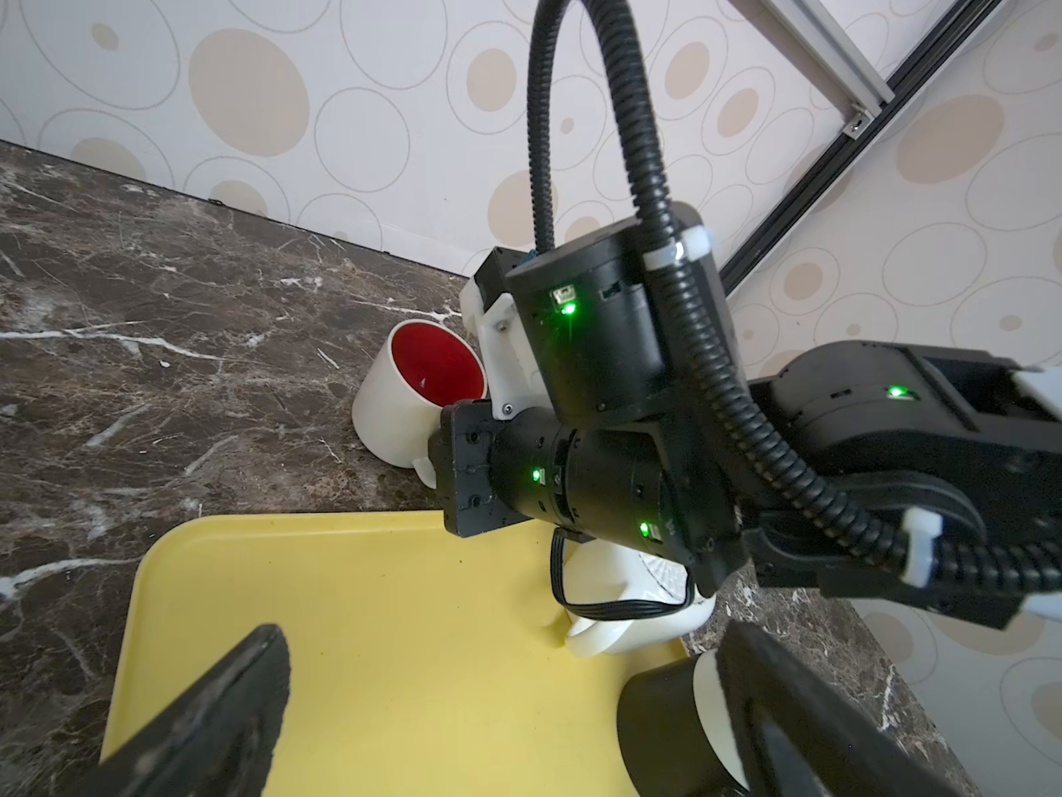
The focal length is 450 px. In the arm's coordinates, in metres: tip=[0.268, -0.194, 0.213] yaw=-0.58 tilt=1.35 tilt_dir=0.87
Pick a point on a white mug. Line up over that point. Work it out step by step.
White mug: at (424, 372)
Going straight down, the gripper lands: below the picture
Offset right in the picture: about 0.009 m
Offset up in the picture: about 0.270 m
Picture right, in the arm's axes = (cos(yaw), sin(yaw)) = (cos(-0.58), sin(-0.58)) = (0.836, -0.548)
Picture up, in the arm's axes = (-sin(yaw), cos(yaw)) = (0.548, 0.836)
Move = offset right * picture right + offset up * picture up = 0.009 * (0.836, -0.548) + 0.270 * (0.548, 0.836) = (0.155, 0.221) m
New position = tip + move = (0.268, -0.194) + (0.155, 0.221) = (0.423, 0.027) m
Length of the move = sqrt(0.155^2 + 0.221^2) = 0.270 m
Lined up to begin with (within 0.02 m)? 0.270 >= 0.02, so no
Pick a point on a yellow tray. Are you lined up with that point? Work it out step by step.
Yellow tray: at (446, 699)
Going straight down, the gripper lands: below the picture
Offset right in the picture: about 0.071 m
Offset up in the picture: about 0.056 m
Picture right, in the arm's axes = (cos(yaw), sin(yaw)) = (cos(-0.58), sin(-0.58)) = (0.836, -0.548)
Picture up, in the arm's axes = (-sin(yaw), cos(yaw)) = (0.548, 0.836)
Move = offset right * picture right + offset up * picture up = 0.071 * (0.836, -0.548) + 0.056 * (0.548, 0.836) = (0.090, 0.008) m
New position = tip + move = (0.268, -0.194) + (0.090, 0.008) = (0.358, -0.186) m
Length of the move = sqrt(0.090^2 + 0.008^2) = 0.090 m
Lined up (within 0.02 m)? 0.090 >= 0.02, so no
